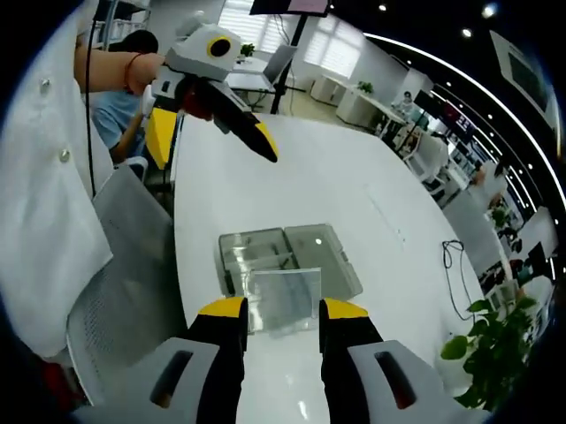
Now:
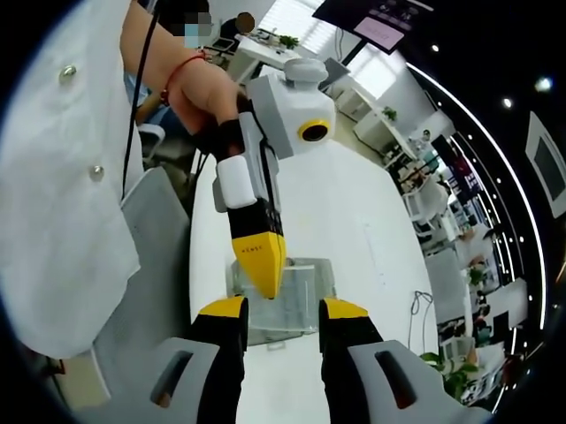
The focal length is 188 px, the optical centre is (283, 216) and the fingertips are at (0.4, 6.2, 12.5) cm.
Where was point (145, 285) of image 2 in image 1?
[131, 286]
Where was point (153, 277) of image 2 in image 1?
[139, 277]
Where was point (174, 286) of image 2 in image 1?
[163, 286]
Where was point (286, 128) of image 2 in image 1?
[195, 58]
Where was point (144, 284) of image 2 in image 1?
[130, 285]
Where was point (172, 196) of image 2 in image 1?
[144, 193]
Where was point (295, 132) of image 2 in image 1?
[205, 55]
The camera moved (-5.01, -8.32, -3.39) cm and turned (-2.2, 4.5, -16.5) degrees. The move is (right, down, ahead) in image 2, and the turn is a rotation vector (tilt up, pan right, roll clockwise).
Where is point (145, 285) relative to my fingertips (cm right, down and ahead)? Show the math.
Match in image 1: (131, 286)
Lens distortion: too large to triangulate
Depth by eye ~ 19.0 cm
Right of the camera ~ -18.6 cm
Down from the camera ~ 9.4 cm
From the fingertips = (right, down, depth) - fingertips = (-18.6, 9.4, 19.0) - (0.4, 6.2, 12.5) = (-19.0, 3.2, 6.5) cm
Would the fingertips close on that exact spot? no
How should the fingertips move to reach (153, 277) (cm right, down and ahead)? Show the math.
Match in image 1: (139, 277)
Lens distortion: too large to triangulate
Depth by eye ~ 21.2 cm
Right of the camera ~ -18.7 cm
Down from the camera ~ 8.8 cm
From the fingertips = (right, down, depth) - fingertips = (-18.7, 8.8, 21.2) - (0.4, 6.2, 12.5) = (-19.1, 2.6, 8.7) cm
Would the fingertips close on that exact spot? no
